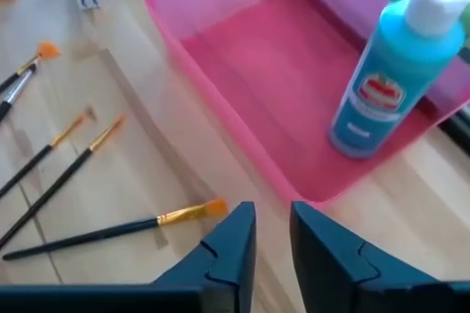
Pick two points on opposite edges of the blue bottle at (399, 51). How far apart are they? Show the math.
True size ≈ 4.8 cm
Edges: (374, 31), (435, 80)
Apparent size = √((435 - 374)² + (80 - 31)²) = 78 px
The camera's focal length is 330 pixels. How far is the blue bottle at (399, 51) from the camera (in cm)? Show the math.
Depth = focal length · true size / apparent size = 330 · 4.8 / 78 = 20.3 cm
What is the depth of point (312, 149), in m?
0.31
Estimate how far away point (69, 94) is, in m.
0.33
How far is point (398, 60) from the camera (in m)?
0.19
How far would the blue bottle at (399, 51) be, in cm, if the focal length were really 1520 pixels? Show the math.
Depth = focal length · true size / apparent size = 1520 · 4.8 / 78 = 93.5 cm
